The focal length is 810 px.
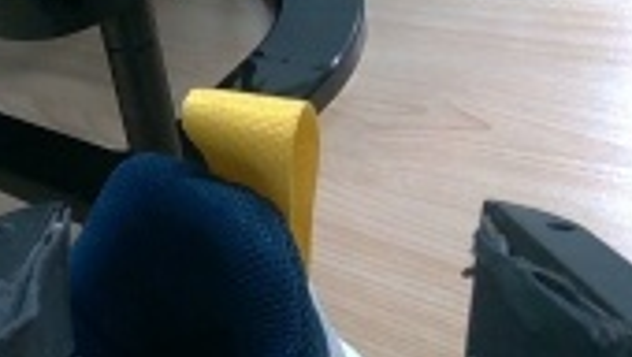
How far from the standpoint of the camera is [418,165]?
0.30 metres

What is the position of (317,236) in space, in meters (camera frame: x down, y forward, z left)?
(0.020, 0.278, 0.000)

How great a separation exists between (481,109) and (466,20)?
0.222 ft

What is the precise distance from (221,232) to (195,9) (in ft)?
0.97

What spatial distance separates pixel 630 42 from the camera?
354 mm

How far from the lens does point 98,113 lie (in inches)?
13.29

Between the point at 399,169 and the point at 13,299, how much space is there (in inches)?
9.05

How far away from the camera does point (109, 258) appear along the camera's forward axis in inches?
5.71

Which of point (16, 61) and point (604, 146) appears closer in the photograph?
point (604, 146)

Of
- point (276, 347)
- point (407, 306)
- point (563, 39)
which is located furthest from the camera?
point (563, 39)

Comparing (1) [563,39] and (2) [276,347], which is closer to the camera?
(2) [276,347]

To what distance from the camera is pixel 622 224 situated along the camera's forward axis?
0.894 ft

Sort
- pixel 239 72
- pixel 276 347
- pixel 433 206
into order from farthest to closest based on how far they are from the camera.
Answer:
pixel 239 72, pixel 433 206, pixel 276 347

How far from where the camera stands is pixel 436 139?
1.021 ft

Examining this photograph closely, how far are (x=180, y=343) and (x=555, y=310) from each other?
0.281ft

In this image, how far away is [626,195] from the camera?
0.928 feet

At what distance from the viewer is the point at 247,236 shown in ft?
0.41

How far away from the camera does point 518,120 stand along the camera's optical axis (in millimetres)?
318

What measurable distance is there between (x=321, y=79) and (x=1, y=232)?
0.24 m

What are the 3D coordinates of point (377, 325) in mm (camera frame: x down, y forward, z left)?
(44, 243, -17)

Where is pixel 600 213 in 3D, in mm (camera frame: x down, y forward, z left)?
(12, 277, -91)

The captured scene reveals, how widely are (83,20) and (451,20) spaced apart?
20.5cm

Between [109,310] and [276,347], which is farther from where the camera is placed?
[109,310]
